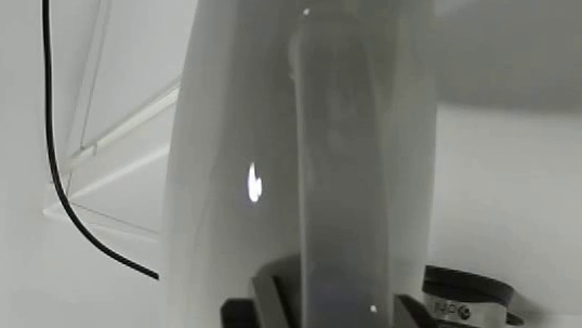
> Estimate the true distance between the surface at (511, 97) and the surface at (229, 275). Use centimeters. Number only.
18.9
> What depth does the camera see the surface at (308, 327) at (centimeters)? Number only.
13.9
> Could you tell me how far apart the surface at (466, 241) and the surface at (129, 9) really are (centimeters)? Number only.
39.1
